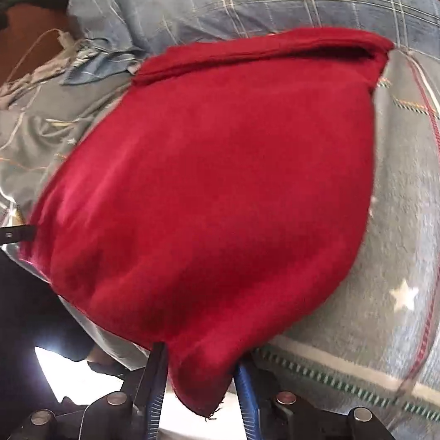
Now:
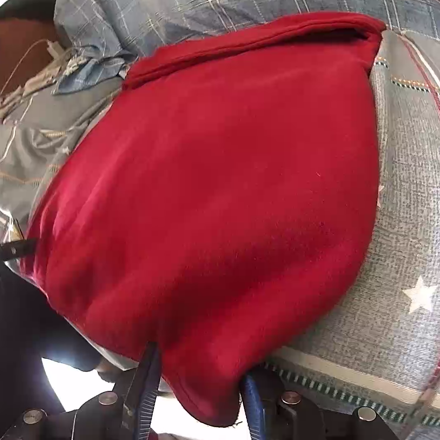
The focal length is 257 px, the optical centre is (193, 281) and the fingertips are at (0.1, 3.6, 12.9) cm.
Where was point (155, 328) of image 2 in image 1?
[159, 315]
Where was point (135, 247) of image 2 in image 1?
[142, 241]
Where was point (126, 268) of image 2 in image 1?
[133, 257]
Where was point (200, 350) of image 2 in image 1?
[199, 340]
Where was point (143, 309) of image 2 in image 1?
[148, 297]
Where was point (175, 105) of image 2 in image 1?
[185, 106]
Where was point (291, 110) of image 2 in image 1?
[298, 125]
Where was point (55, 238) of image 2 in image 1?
[61, 225]
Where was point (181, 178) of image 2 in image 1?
[190, 180]
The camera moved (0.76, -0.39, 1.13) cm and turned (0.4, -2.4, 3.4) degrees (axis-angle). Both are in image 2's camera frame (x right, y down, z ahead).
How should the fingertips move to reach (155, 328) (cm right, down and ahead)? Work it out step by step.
Same point in image 1: (159, 315)
Lens distortion: small
Corrected for the turn = (159, 315) rotated by (-0.4, 2.4, -3.4) degrees = (172, 318)
Shift in x = 172 - 155 = 17 px
Pixels from centre = 172 - 193 = -21 px
Depth = (focal length * move right - pixels from centre * move ahead) / shift = (257 * 0.76 - (-21) * 1.13) / 17 = (195.32 - (-23.73)) / 17 = 219.05 / 17 = 12.9 cm
Right of the camera = (x - centre x) * depth / focal length = (155 - 193) * 12.9 / 257 = -1.9 cm
Down from the camera = (y - centre y) * depth / focal length = (328 - 281) * 12.9 / 257 = 2.4 cm
From the fingertips = (right, down, depth) - fingertips = (-1.9, 2.4, 12.9) - (0.1, 3.6, 12.9) = (-2.0, -1.2, 0.0) cm
Would closing now pinch that exact spot? maybe
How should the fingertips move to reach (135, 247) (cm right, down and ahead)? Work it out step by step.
Same point in image 1: (142, 241)
Lens distortion: small
Corrected for the turn = (142, 241) rotated by (-0.4, 2.4, -3.4) degrees = (151, 246)
Shift in x = 151 - 135 = 16 px
Pixels from centre = 151 - 193 = -42 px
Depth = (focal length * move right - pixels from centre * move ahead) / shift = (257 * 0.76 - (-42) * 1.13) / 16 = (195.32 - (-47.46)) / 16 = 242.78 / 16 = 15.2 cm
Right of the camera = (x - centre x) * depth / focal length = (135 - 193) * 15.2 / 257 = -3.4 cm
Down from the camera = (y - centre y) * depth / focal length = (247 - 281) * 15.2 / 257 = -2.0 cm
From the fingertips = (right, down, depth) - fingertips = (-3.4, -2.0, 15.2) - (0.1, 3.6, 12.9) = (-3.5, -5.6, 2.3) cm
Would closing now pinch that exact spot? no
